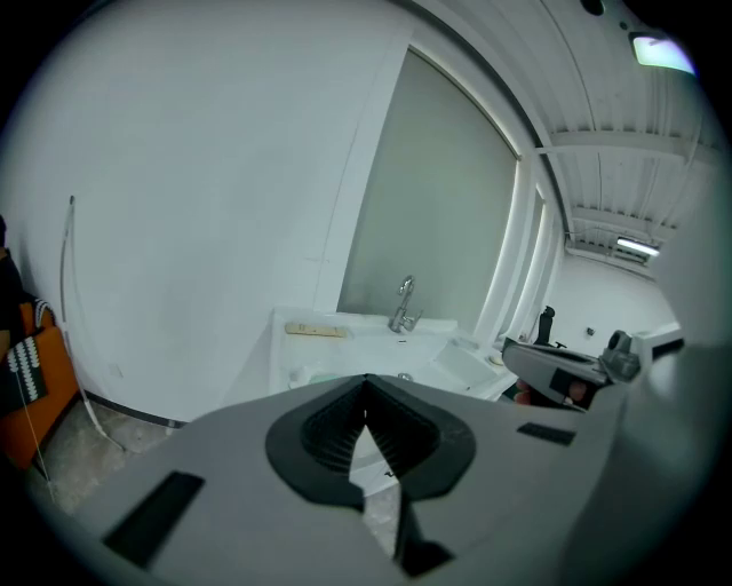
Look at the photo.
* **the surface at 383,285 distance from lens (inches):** 37.4
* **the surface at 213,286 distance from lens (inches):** 18.0
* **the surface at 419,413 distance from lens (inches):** 2.6
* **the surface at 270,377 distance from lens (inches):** 12.3
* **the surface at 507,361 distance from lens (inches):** 5.6
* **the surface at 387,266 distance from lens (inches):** 36.1
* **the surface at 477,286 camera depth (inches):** 53.6
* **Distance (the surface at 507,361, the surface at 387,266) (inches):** 31.8
